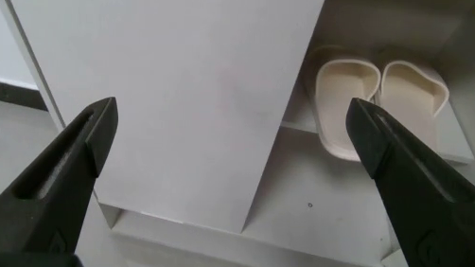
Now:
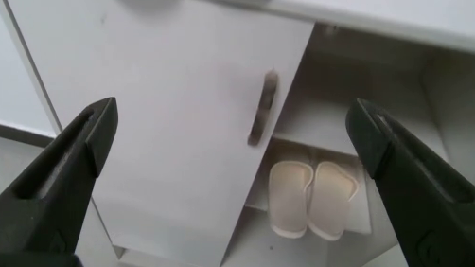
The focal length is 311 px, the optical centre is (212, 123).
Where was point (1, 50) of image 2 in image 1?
out of view
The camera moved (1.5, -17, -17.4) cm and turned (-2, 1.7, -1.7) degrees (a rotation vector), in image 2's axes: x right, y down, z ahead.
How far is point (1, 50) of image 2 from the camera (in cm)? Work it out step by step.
In image 1: out of view, so can't triangulate
Depth by eye ≈ 62.0 cm
